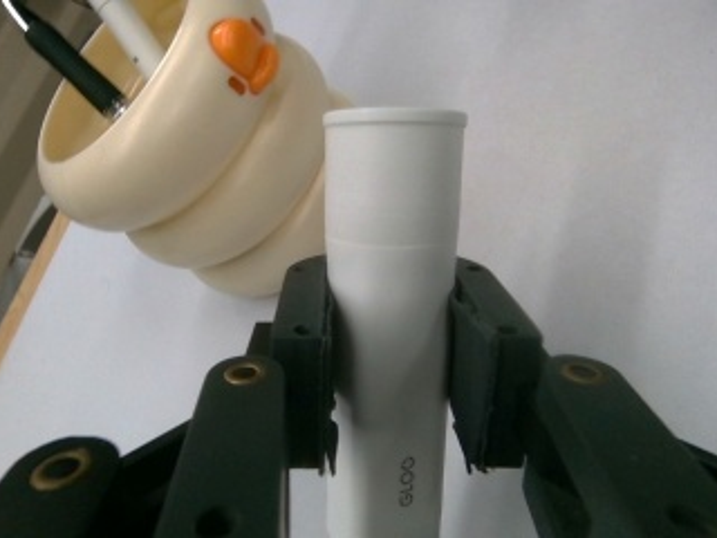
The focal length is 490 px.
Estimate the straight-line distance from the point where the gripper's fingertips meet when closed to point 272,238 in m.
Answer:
0.078

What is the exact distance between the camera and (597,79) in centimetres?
17.6

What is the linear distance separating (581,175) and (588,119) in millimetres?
22

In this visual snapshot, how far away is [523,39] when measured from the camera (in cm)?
20.1

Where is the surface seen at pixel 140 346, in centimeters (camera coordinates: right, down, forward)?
(-11.8, 4.2, 25.6)

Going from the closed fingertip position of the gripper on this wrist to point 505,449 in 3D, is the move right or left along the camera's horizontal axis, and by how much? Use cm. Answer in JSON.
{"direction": "right", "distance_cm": 2.0}

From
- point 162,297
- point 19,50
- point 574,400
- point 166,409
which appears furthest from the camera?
point 19,50

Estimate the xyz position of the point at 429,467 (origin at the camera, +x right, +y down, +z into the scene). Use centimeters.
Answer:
(1.3, 3.7, 9.2)

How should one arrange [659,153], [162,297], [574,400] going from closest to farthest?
[574,400], [659,153], [162,297]

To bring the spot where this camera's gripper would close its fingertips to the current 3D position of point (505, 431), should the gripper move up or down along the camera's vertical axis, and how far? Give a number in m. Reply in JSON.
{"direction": "down", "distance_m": 0.018}

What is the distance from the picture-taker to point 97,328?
287mm

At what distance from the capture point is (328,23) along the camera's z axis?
283 mm

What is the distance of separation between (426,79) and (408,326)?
168 millimetres

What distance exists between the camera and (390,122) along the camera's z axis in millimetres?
78

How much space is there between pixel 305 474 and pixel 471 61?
0.180 meters

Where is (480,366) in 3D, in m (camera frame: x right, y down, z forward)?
(0.019, 0.015, 0.077)

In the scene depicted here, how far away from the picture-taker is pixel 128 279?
28.9 cm

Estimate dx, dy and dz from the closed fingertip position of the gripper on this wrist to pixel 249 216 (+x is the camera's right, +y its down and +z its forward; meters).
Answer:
(-0.041, -0.026, 0.052)

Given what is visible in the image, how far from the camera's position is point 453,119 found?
0.081 meters

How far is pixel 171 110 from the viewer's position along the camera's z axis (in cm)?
13.4

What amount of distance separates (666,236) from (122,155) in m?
0.158

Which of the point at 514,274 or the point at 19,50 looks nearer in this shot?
the point at 514,274

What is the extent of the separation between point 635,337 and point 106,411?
24.5 centimetres

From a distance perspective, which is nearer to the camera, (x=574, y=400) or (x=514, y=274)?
(x=574, y=400)

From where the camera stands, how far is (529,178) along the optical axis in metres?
0.174

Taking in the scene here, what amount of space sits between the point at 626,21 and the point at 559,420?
6.76 inches

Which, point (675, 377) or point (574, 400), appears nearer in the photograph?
point (574, 400)
